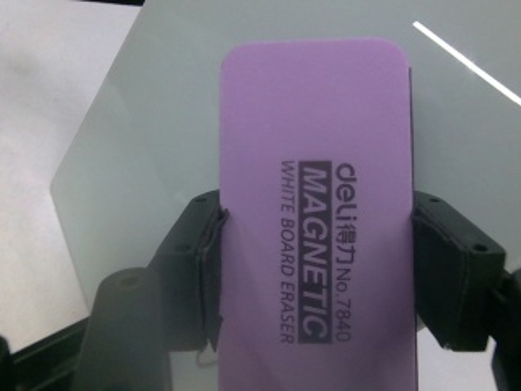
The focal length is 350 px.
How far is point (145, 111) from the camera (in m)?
0.194
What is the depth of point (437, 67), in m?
0.119
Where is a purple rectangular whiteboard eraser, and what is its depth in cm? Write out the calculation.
Location: (318, 331)
Edges: (230, 215), (409, 215)
Span in the image = 409 − 230 = 179 px
Actual span ≈ 4.5 cm
Depth = focal length × actual span / span in the image = 350 × 4.5 / 179 = 8.8 cm
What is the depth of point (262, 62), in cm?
9.1
